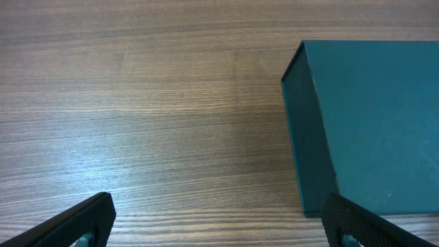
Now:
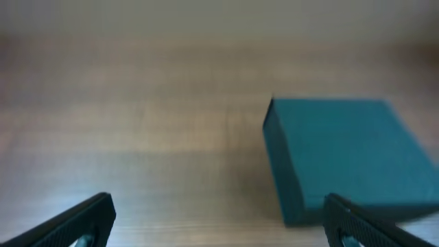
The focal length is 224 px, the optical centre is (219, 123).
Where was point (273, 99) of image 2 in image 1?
[303, 41]
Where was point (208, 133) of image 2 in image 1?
[209, 87]
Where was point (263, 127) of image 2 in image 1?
[282, 80]
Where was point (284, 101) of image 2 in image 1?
[318, 44]
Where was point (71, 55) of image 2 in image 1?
out of view
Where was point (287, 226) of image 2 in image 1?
[306, 216]
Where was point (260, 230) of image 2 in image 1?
[274, 219]
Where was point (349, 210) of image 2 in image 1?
on the gripper
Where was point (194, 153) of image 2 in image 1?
[191, 116]
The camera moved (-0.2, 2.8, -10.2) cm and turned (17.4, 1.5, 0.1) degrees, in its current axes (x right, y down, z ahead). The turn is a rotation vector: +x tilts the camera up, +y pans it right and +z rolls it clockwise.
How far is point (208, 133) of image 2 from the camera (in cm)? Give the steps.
Match in image 1: (209, 87)
Lens distortion: small
Corrected for the turn = (209, 87) rotated by (-17.4, -1.5, -0.1) degrees = (203, 156)
Disparity in y = 156 - 133 = 23 px
Pixels from centre = 156 - 123 = 33 px
Depth = (focal length · move down - pixels from centre · move ahead) / disparity = (224 · 2.8 - 33 · (-10.2)) / 23 = (627.2 - (-336.6)) / 23 = 963.8 / 23 = 41.9 cm
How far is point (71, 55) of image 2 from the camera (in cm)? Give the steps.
Match in image 1: out of view, so can't triangulate
Estimated depth ≈ 54.4 cm
